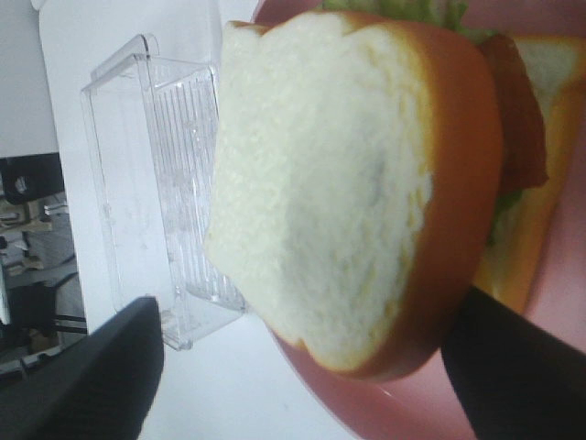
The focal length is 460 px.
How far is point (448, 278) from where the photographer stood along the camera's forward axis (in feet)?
0.296

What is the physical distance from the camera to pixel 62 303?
331.1 centimetres

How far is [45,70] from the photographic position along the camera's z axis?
2.197ft

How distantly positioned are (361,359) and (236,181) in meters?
0.068

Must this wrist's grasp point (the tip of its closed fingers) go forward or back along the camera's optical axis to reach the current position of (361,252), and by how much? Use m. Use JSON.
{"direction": "back", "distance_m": 0.024}

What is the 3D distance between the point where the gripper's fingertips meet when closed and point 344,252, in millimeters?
31

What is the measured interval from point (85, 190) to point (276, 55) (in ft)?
1.789

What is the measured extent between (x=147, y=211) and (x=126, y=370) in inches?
13.81

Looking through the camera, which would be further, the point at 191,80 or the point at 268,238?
the point at 191,80

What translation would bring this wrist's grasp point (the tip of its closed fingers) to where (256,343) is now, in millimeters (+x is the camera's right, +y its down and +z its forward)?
(-25, 66, 197)

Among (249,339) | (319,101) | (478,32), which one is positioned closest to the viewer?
(319,101)

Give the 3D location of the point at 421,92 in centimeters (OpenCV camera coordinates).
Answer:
(2.4, -2.0, 8.4)

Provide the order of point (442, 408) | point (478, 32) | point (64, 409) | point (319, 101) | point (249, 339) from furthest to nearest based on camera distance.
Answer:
point (249, 339) → point (442, 408) → point (478, 32) → point (319, 101) → point (64, 409)

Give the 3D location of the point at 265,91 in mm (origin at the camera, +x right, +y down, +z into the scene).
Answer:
(-8, -31, 128)

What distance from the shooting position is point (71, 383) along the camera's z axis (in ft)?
0.254

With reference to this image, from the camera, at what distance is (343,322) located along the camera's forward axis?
0.329 feet

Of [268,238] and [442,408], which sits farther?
[442,408]

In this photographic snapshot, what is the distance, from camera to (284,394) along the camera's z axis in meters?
0.300

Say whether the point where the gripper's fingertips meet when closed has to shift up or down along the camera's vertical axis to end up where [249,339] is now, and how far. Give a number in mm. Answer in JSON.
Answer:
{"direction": "down", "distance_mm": 65}

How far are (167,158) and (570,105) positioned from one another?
1.029ft

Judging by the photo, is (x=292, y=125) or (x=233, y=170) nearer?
(x=292, y=125)

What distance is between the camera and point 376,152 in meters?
0.093

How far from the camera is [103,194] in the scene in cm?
38.3

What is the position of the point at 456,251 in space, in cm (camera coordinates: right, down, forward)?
(3.2, 0.9, 8.9)

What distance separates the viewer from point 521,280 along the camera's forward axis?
0.491 ft

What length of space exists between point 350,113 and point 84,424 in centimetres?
7.7

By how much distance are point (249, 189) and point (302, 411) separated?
0.202 m
